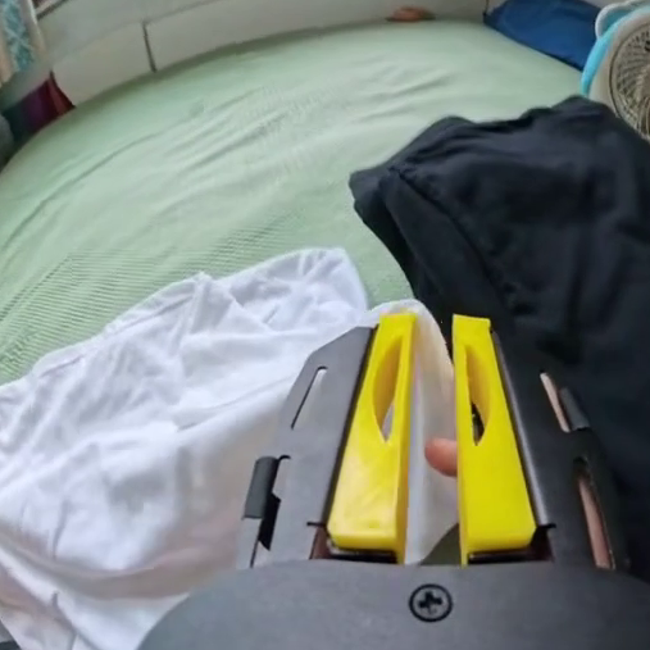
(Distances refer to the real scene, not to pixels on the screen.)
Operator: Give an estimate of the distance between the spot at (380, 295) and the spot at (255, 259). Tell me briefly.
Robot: The distance is about 15.4 centimeters.
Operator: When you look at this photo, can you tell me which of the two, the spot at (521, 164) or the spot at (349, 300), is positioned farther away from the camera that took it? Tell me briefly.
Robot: The spot at (349, 300) sits farther back.
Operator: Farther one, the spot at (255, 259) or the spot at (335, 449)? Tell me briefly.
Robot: I'd go with the spot at (255, 259).
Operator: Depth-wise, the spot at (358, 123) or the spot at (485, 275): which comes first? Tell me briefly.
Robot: The closer one is the spot at (485, 275).
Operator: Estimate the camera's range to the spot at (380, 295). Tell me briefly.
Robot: Its depth is about 34.7 centimeters.
